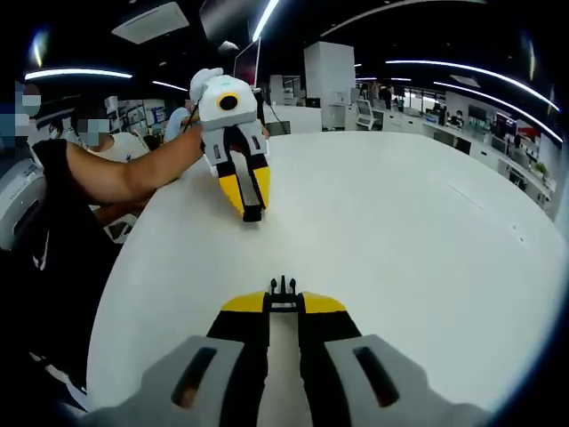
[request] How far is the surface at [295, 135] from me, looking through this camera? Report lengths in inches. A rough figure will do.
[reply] Maybe 24 in.
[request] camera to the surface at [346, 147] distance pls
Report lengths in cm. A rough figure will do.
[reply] It's about 47 cm away.
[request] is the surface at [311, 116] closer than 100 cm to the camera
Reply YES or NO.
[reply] NO
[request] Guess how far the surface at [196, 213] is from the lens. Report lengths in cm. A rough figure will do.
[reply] Estimated at 24 cm.
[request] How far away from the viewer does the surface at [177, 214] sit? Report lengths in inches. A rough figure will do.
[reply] 10 in, roughly.
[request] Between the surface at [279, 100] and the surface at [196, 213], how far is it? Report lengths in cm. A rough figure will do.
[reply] That's roughly 593 cm.
